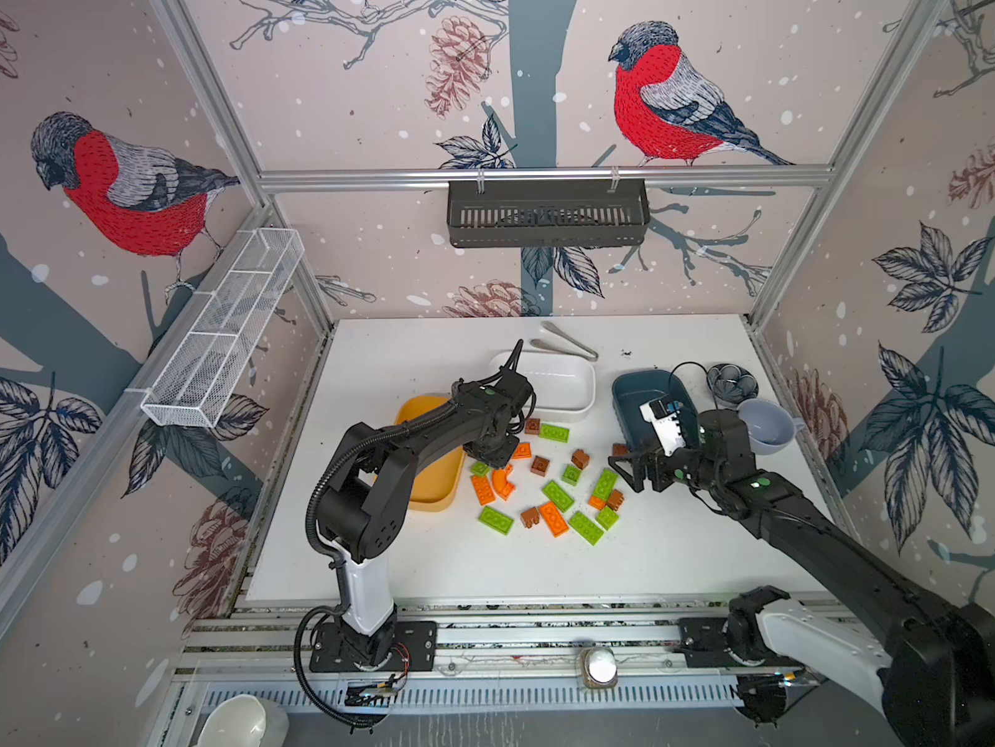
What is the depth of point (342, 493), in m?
0.509
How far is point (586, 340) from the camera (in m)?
1.207
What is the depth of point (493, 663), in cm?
73.4
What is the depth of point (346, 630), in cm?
64.2
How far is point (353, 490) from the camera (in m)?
0.513
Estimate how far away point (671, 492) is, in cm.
74.1
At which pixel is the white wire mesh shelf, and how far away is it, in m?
(221, 326), 0.806 m
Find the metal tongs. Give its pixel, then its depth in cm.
(560, 340), 121.4 cm
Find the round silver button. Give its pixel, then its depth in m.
(599, 664), 0.635 m
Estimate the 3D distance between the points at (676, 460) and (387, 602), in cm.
48.4
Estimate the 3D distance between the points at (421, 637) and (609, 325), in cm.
83.5
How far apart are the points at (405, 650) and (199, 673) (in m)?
0.333
